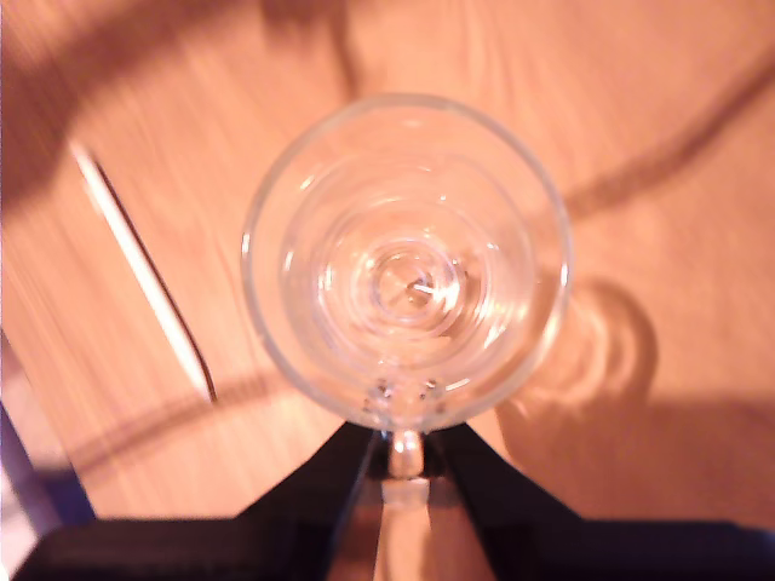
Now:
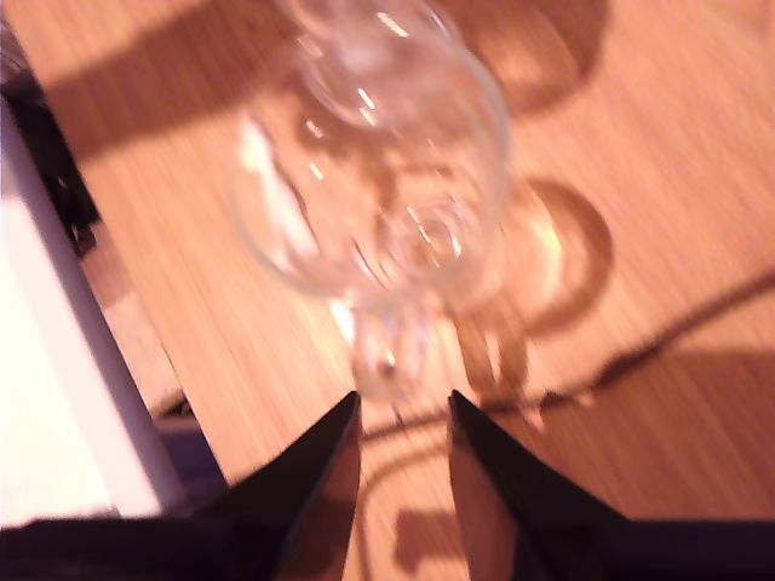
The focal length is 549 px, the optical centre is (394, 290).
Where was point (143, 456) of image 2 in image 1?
[3, 458]
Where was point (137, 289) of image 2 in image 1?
out of view
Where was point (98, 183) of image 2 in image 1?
out of view
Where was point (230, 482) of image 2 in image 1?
[76, 470]
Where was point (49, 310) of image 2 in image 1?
out of view
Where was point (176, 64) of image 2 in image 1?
[34, 131]
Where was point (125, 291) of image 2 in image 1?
out of view
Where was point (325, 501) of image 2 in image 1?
on the gripper
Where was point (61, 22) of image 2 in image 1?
out of view
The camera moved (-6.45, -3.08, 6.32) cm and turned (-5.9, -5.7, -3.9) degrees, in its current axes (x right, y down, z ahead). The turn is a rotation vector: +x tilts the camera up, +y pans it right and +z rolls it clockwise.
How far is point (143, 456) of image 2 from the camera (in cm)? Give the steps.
In image 1: (3, 458)
Lens distortion: small
Corrected for the turn = (3, 458) rotated by (5.9, 5.7, 3.9) degrees = (80, 367)
Shift in y = 367 - 456 = -89 px
Pixels from centre = 367 - 290 = 77 px
Depth = (focal length · move down - pixels from centre · move ahead) / shift = (549 · (-3.08) - 77 · 6.32) / (-89) = (-1690.92 - 486.64) / (-89) = -2177.56 / (-89) = 24.5 cm
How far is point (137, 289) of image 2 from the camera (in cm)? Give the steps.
In image 1: out of view, so can't triangulate
Estimated depth ≈ 25.3 cm
